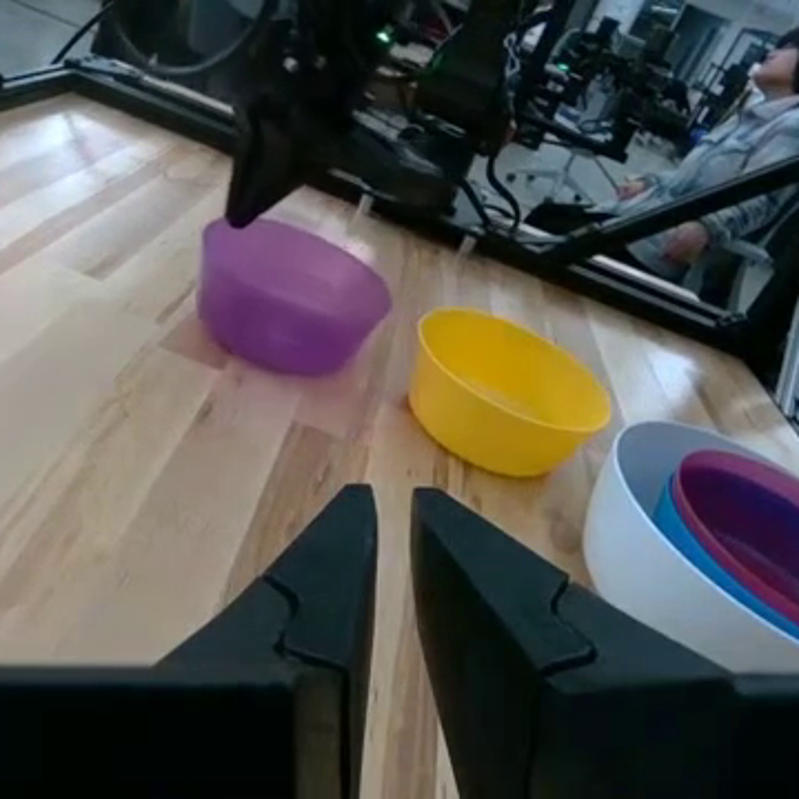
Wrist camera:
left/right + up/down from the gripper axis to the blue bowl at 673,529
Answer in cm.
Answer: right 14.3cm, down 10.6cm
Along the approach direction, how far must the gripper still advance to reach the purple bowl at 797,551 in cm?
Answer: 23.4cm
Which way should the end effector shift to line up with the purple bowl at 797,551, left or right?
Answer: right
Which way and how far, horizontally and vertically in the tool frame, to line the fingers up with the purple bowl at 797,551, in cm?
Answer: right 23.6cm, down 14.6cm
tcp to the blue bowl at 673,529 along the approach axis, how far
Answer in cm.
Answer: 18.8cm
